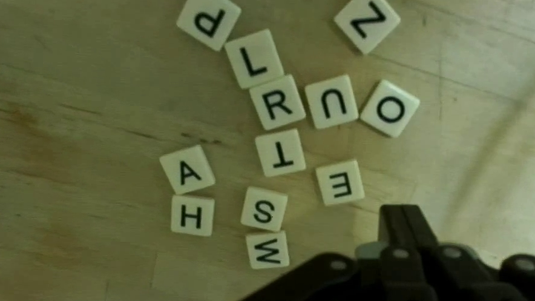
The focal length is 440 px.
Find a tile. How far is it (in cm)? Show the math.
Location: (366, 19)
Edges: (348, 37), (386, 1)
Size in pixels = sqrt((386 - 348)^2 + (37 - 1)^2) = 52 px
True size ≈ 1.9 cm
Depth = focal length * true size / size in pixels = 440 * 1.9 / 52 = 16.1 cm
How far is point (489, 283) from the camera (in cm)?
10.5
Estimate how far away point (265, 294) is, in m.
0.11
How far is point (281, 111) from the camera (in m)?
0.18
